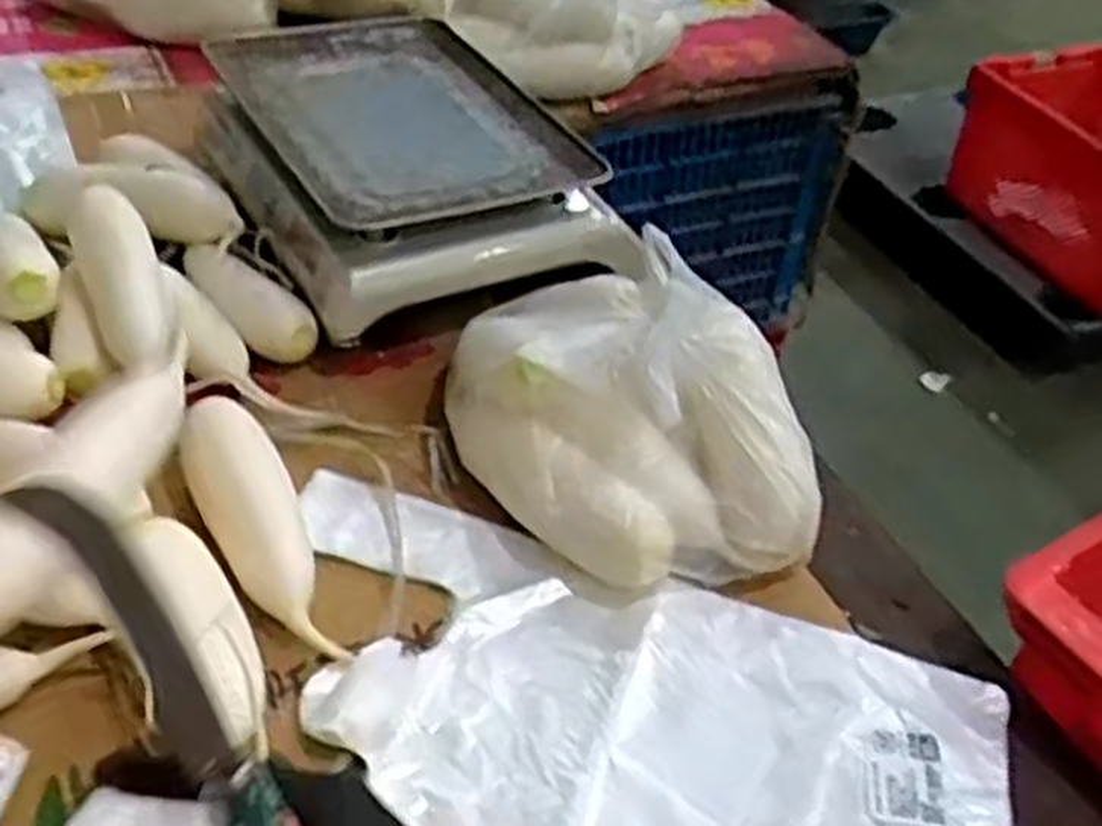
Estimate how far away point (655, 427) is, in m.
0.654
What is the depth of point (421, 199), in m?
0.865
